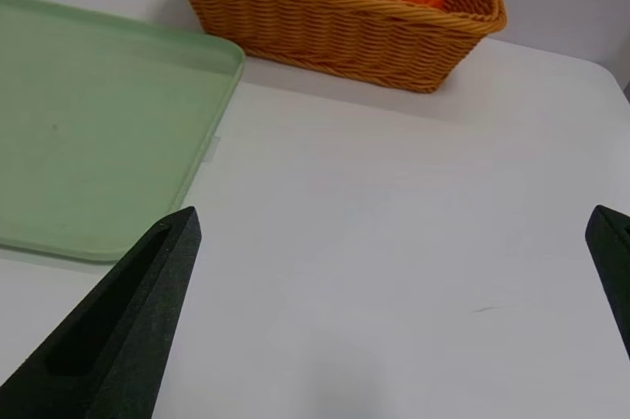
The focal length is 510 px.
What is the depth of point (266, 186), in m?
0.352
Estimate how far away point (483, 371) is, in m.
0.281
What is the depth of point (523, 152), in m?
0.441
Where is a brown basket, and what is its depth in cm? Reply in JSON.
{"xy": [339, 30], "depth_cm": 42.4}
